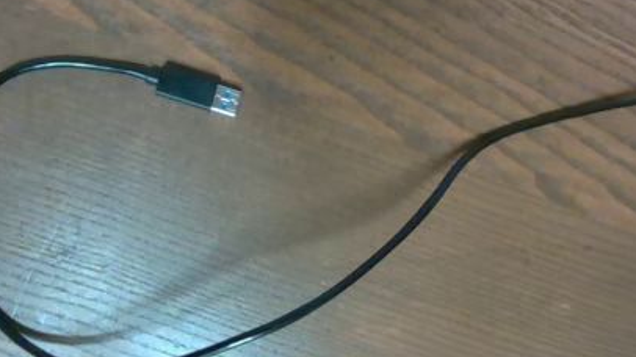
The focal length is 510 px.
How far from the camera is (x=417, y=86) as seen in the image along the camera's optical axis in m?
0.273

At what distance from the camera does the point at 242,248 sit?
0.857 ft

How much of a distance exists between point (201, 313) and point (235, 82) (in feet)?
0.396

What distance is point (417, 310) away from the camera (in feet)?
0.935

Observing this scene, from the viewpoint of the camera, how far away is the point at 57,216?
0.789ft

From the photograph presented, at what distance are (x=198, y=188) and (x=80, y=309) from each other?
0.087 metres

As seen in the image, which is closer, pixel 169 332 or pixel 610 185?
pixel 169 332

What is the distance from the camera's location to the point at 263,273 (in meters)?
0.265

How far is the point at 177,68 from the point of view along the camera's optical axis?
24.6cm

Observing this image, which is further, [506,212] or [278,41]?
[506,212]

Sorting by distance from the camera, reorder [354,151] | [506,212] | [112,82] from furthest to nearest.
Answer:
[506,212], [354,151], [112,82]

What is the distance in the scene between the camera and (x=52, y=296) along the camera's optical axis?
0.798 ft

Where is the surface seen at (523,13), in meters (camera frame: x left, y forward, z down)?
(-0.106, 0.281, -0.086)

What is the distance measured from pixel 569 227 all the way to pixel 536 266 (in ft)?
0.094

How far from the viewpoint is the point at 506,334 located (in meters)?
0.298

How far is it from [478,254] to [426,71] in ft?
0.342

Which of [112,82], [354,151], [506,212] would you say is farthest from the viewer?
[506,212]

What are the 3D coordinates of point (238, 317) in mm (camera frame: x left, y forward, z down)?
(42, 264, 74)

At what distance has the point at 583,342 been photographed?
1.014 feet

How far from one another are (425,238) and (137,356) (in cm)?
16.7

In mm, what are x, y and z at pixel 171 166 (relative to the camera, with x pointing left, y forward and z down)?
(73, 250, -6)

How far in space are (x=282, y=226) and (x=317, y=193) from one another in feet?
0.081

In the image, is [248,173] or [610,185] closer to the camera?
[248,173]
